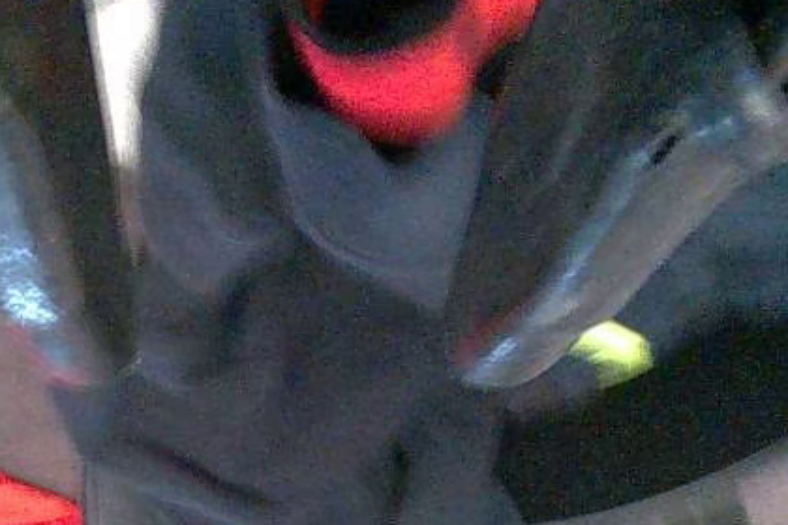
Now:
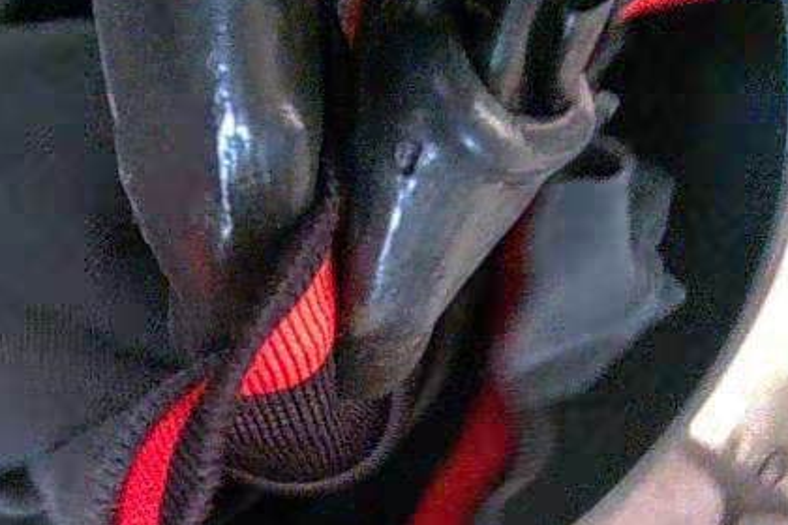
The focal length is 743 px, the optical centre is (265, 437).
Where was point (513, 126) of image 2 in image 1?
moved
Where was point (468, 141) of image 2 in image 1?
moved
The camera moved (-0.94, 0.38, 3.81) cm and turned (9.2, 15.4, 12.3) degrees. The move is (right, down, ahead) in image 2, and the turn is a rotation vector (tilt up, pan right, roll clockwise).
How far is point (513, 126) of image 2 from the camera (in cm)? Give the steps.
Match in image 1: it moved, so can't triangulate
Depth ≈ 5.7 cm
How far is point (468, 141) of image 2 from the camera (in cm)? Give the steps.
Match in image 1: it moved, so can't triangulate
Depth ≈ 5.6 cm
